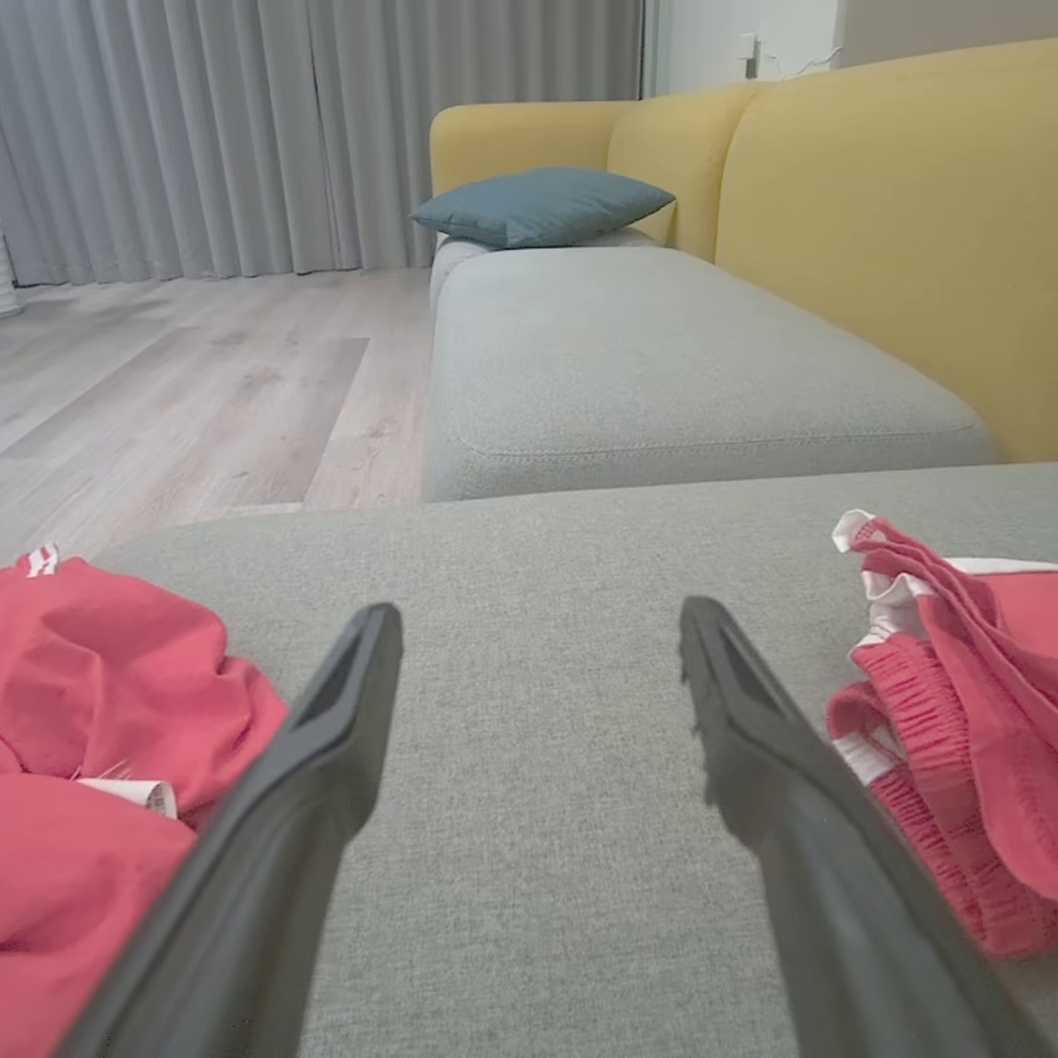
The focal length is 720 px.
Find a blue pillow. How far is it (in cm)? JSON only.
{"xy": [545, 207], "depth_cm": 160.7}
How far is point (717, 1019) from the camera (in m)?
0.195
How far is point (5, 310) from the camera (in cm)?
275.6
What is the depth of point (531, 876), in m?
0.231
